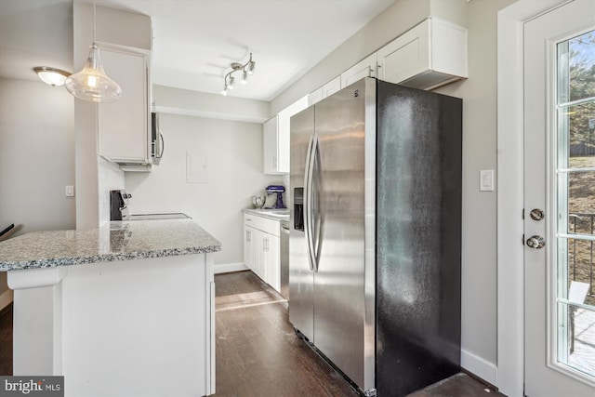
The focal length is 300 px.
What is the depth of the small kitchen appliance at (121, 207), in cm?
248.6
